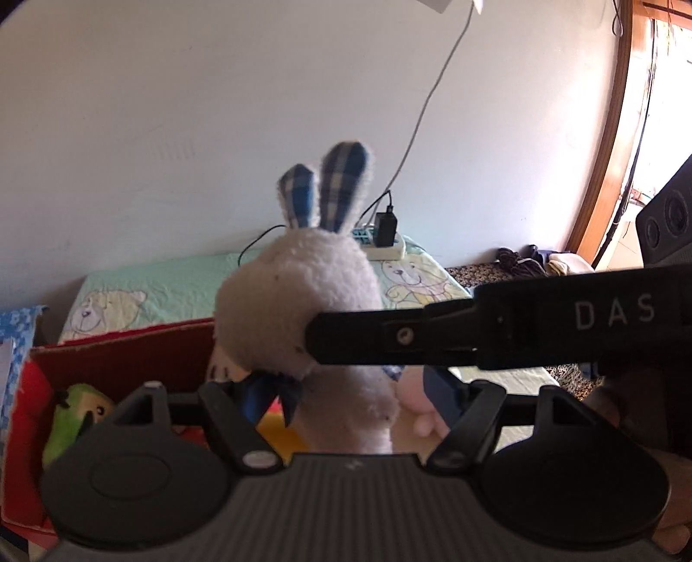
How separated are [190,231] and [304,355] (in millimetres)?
563

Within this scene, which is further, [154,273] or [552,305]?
[154,273]

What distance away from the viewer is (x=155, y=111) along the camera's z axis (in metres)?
0.420

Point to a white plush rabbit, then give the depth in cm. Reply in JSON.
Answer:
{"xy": [298, 298], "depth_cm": 12.6}

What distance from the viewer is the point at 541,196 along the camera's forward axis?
3.187 ft

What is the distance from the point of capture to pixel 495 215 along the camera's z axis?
0.923 meters

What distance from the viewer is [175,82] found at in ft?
1.338

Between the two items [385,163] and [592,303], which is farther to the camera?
[385,163]

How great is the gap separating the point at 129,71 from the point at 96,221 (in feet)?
0.957

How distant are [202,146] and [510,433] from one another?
672 mm

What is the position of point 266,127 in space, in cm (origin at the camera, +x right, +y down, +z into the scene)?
(-16.8, -30.0, 53.1)

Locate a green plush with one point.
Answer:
(74, 424)

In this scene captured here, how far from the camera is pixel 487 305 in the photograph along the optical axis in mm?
85

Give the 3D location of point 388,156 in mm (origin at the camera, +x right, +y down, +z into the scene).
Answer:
(70, -292, 671)

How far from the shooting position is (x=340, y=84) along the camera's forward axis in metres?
0.537

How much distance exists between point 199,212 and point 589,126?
4.403 ft

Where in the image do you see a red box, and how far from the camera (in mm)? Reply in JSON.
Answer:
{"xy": [125, 359], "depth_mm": 252}

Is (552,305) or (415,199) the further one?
(415,199)

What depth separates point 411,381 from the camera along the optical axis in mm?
364

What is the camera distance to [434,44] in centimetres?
54.4
